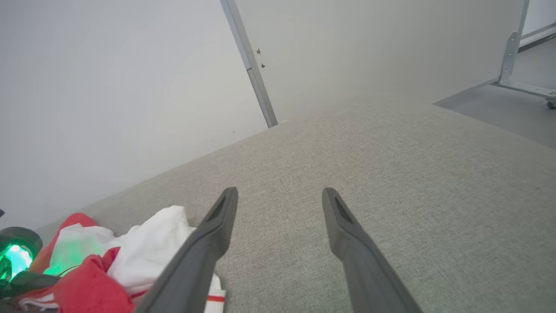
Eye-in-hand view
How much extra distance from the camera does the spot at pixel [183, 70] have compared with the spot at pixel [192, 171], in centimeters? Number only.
14.6
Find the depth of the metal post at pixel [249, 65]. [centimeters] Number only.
57.5
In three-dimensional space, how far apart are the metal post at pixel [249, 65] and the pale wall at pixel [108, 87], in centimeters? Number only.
34.0
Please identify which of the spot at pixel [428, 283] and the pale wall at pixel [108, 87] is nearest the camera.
spot at pixel [428, 283]
